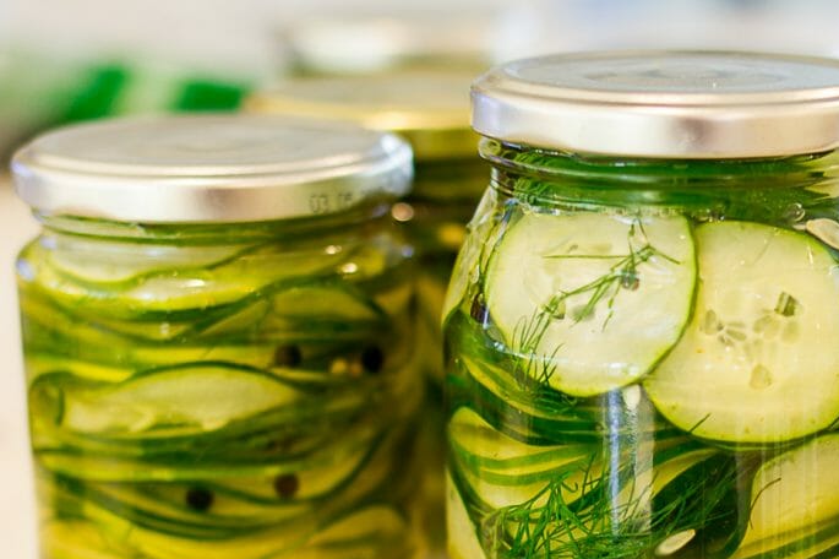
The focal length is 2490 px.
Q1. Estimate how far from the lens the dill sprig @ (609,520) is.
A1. 45.2 cm

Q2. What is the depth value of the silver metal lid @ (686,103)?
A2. 43.6 cm

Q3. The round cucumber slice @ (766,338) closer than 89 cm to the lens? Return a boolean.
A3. True

